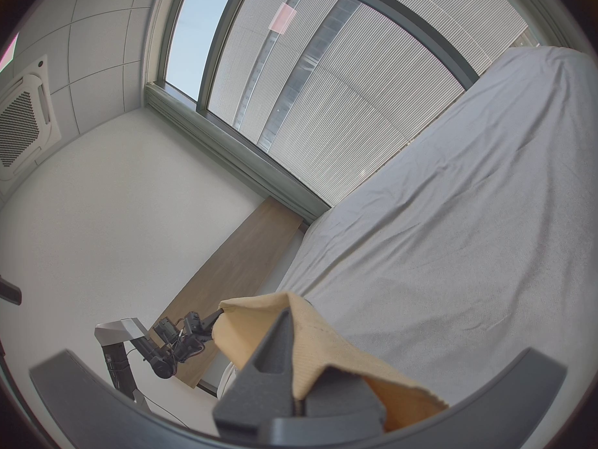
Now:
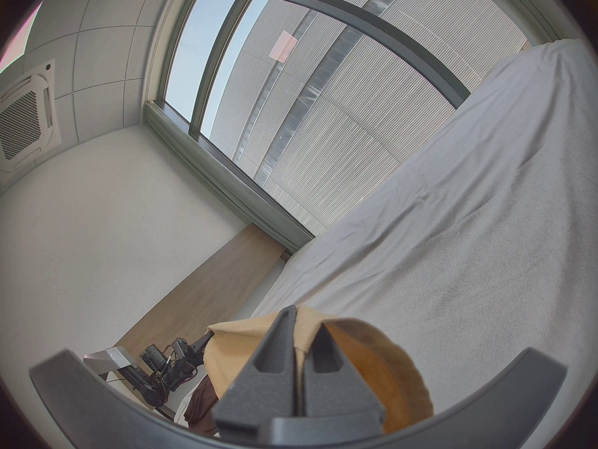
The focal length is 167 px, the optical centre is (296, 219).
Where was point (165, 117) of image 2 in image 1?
[169, 97]
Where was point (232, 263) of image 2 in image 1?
[256, 235]
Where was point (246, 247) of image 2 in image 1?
[267, 220]
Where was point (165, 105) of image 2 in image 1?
[167, 85]
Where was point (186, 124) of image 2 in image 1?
[193, 102]
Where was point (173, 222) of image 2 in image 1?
[192, 201]
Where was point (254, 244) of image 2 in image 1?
[274, 216]
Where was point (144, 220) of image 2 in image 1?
[162, 202]
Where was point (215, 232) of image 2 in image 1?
[234, 208]
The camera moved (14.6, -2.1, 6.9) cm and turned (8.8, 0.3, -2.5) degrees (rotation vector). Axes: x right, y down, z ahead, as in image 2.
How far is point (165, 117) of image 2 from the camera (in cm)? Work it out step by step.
Match in image 1: (169, 97)
Lens distortion: too large to triangulate
Depth by eye ~ 135.5 cm
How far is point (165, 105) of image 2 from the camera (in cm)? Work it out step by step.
Match in image 1: (167, 85)
Lens distortion: too large to triangulate
Depth by eye ~ 153.3 cm
